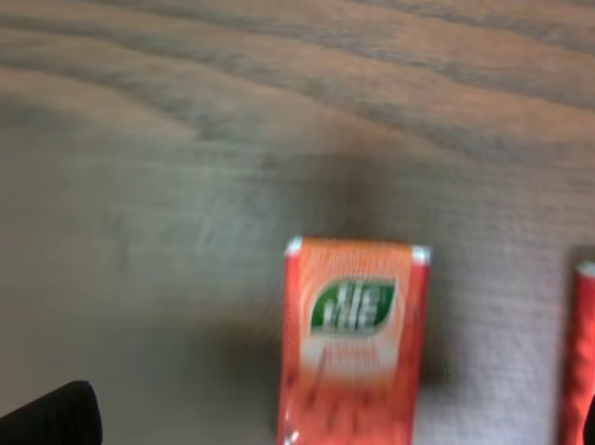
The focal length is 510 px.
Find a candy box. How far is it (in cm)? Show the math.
Location: (354, 291)
Endpoints: (283, 354), (419, 364)
Size in pixels = √((419 - 283)² + (364 - 354)²) = 136 px
True size ≈ 3.5 cm
Distance = focal length × true size / size in pixels = 510 × 3.5 / 136 = 13.1 cm
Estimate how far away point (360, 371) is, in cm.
13.0
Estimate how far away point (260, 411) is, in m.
0.143
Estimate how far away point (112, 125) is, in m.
0.138
